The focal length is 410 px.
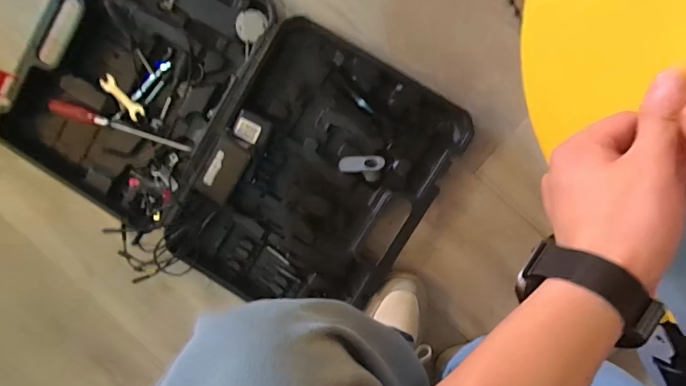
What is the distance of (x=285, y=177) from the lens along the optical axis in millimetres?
635

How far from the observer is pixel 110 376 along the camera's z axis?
79.8cm

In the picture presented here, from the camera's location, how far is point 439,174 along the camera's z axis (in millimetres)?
593

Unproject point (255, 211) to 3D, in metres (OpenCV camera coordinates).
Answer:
(-0.139, 0.030, 0.646)

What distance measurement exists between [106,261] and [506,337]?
0.751 meters

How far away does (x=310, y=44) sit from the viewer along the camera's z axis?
597 millimetres

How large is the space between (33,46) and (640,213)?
2.629 feet

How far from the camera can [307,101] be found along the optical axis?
0.623 m

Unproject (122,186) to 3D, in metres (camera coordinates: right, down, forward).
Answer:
(-0.358, -0.010, 0.662)

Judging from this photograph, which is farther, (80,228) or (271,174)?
(80,228)

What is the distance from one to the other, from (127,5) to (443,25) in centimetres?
48.9

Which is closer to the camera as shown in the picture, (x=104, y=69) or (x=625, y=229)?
(x=625, y=229)

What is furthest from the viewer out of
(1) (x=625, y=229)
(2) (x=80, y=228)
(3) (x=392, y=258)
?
(2) (x=80, y=228)

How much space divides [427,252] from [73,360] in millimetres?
649

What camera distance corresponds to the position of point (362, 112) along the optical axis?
61.1cm

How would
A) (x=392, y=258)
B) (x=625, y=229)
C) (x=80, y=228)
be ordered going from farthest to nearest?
(x=80, y=228)
(x=392, y=258)
(x=625, y=229)

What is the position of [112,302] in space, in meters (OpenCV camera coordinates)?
(-0.418, 0.198, 0.738)

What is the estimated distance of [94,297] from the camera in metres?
0.714

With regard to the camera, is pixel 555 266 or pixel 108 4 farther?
pixel 108 4

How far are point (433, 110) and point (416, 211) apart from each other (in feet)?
0.503

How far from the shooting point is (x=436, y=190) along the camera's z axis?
0.598 metres

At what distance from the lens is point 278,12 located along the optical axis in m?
0.632

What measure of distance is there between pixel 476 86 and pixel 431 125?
0.090 m
